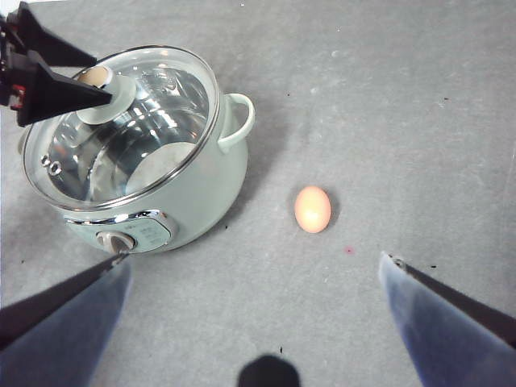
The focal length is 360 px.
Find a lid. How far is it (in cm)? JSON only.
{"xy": [165, 106], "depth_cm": 48.0}
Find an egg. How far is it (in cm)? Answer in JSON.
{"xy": [314, 208], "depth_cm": 41.7}
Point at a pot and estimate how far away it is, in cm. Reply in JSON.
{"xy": [202, 189], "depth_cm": 39.7}
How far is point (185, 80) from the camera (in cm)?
44.4
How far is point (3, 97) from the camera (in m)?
0.305
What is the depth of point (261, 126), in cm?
54.0
